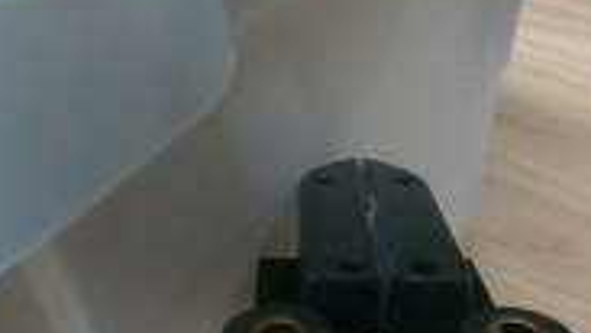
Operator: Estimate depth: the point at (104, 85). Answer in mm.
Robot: Maybe 63 millimeters.
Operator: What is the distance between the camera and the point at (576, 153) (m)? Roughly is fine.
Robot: Depth: 0.23 meters.
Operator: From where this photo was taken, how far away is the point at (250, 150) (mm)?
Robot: Somewhere near 89 millimeters.
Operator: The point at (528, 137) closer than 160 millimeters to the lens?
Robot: no
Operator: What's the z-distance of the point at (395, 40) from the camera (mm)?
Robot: Estimated at 116 millimeters.
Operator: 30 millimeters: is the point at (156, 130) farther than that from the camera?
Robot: yes
